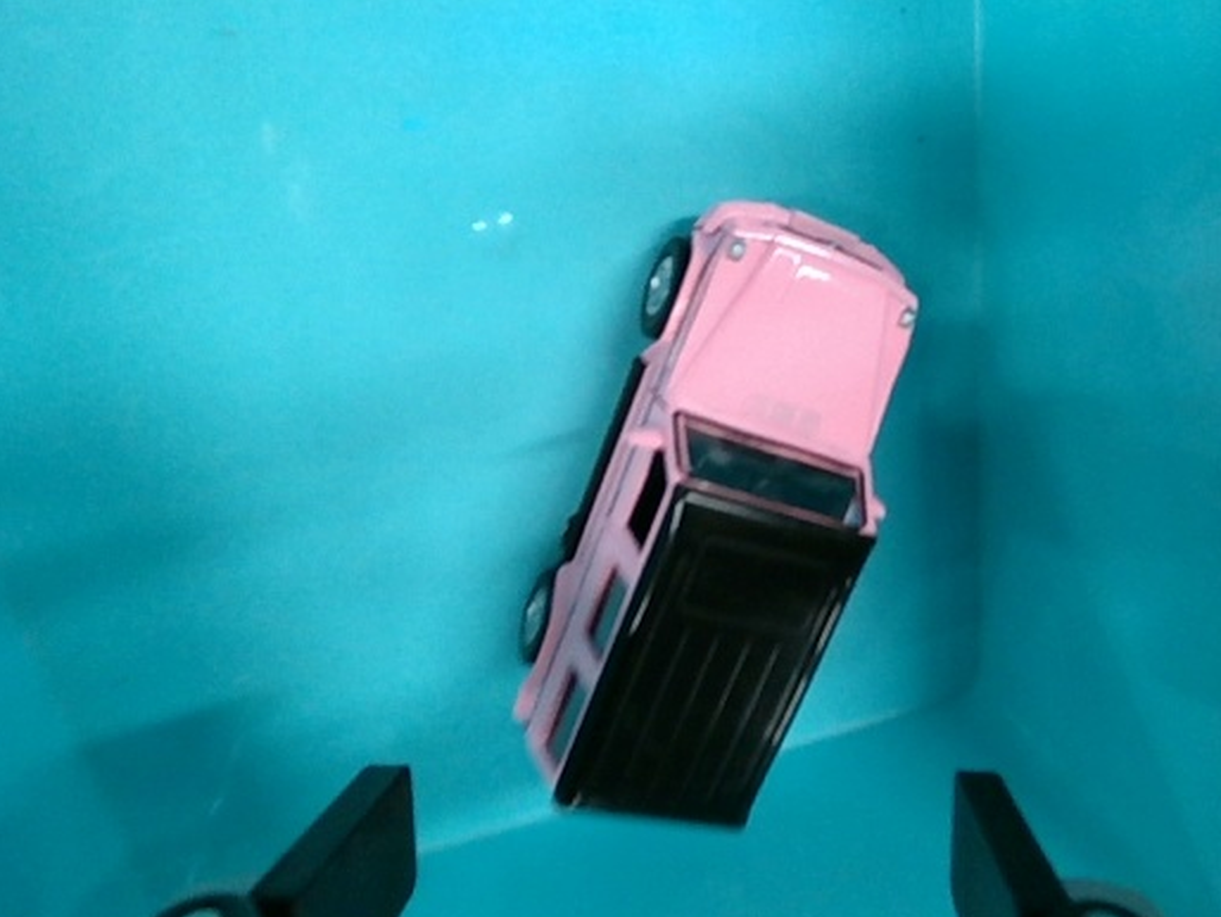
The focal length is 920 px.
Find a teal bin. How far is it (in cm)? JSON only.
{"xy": [348, 155], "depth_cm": 17.3}
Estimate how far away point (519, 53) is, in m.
0.18
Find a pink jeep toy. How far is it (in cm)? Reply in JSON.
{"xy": [716, 542], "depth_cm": 17.0}
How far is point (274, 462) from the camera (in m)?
0.19
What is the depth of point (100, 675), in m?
0.19
